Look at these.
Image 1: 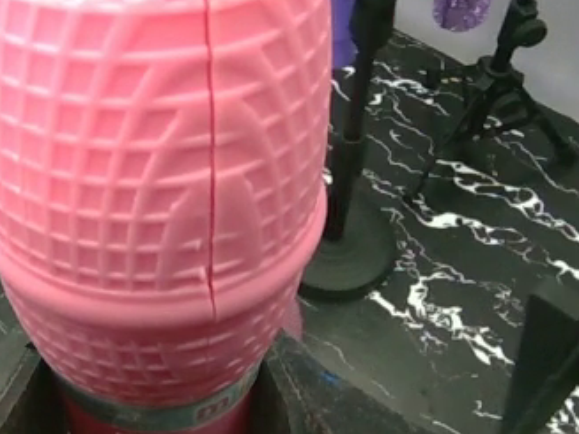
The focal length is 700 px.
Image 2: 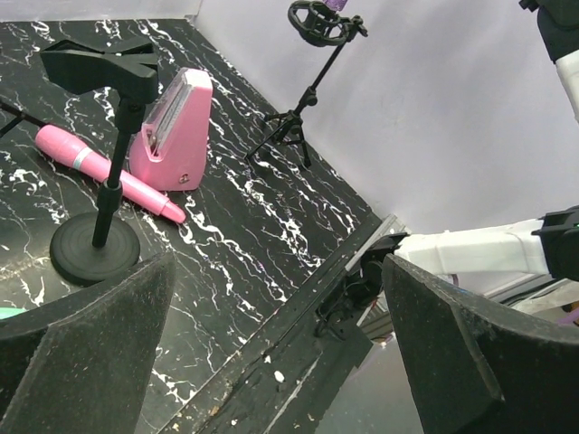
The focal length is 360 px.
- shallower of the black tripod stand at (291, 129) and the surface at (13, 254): surface at (13, 254)
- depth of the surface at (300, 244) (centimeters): 67.7
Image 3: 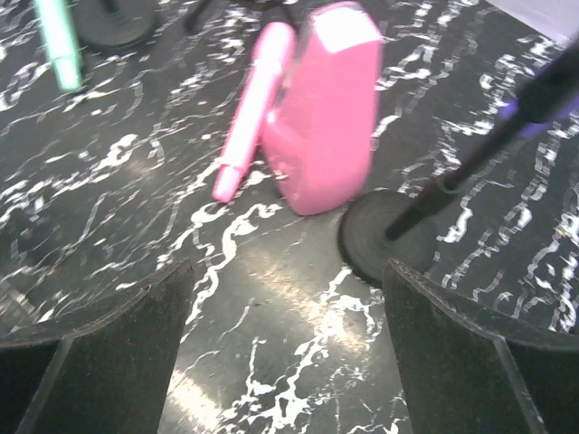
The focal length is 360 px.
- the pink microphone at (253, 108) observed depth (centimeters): 40.0
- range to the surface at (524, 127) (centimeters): 17.9
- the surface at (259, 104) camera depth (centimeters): 40.3
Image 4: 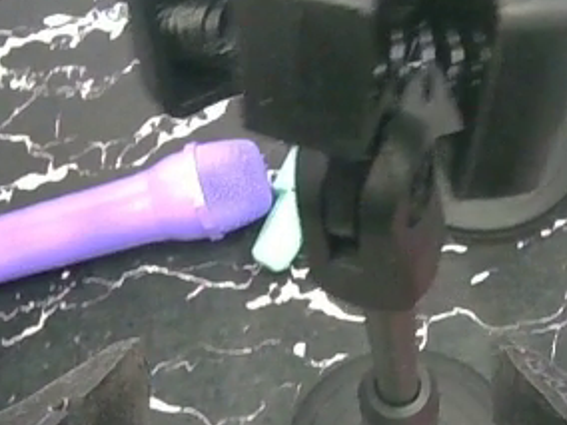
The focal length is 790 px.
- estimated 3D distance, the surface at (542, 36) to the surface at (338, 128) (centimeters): 2.2
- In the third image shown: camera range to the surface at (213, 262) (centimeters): 37.4
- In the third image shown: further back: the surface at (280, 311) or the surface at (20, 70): surface at (20, 70)
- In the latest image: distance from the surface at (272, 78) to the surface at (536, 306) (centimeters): 32.2
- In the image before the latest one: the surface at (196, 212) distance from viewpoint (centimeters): 39.0
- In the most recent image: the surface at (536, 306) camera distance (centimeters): 37.0
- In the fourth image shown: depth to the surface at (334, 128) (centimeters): 8.0
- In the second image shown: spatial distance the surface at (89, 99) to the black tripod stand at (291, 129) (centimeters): 38.8
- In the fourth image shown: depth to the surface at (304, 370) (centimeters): 37.4
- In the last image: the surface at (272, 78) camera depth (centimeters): 7.8
